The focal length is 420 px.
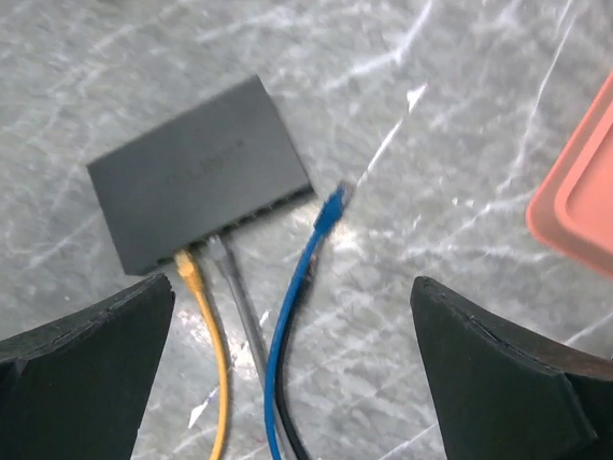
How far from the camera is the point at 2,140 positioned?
0.389 meters

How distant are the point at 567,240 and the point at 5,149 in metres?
0.471

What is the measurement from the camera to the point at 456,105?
33.0 cm

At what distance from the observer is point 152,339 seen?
13.1 cm

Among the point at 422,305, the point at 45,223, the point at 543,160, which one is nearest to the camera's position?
the point at 422,305

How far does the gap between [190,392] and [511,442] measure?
289mm

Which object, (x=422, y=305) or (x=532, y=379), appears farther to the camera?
(x=422, y=305)

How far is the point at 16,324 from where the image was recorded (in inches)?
14.01

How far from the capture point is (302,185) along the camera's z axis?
31.1cm

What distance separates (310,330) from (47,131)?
0.977 ft

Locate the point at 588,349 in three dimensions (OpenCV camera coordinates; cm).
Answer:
(19.4, 8.2, 28.7)

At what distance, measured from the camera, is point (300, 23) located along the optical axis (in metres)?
0.362

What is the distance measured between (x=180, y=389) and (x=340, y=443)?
12.8 cm

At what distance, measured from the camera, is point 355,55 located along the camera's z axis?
0.349 metres

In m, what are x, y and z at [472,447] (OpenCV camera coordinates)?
(0.038, 0.050, 0.097)

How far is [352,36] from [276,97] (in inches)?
3.18

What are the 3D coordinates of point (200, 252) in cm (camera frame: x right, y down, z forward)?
(-8.5, 1.8, 34.0)

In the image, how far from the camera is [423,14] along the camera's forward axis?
0.346 meters

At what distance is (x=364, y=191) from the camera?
329mm

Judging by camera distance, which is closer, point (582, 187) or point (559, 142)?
point (582, 187)

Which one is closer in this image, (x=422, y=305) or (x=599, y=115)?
(x=422, y=305)

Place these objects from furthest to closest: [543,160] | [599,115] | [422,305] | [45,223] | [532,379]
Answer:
[45,223] > [543,160] > [599,115] > [422,305] > [532,379]

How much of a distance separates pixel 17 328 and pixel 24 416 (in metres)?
0.348
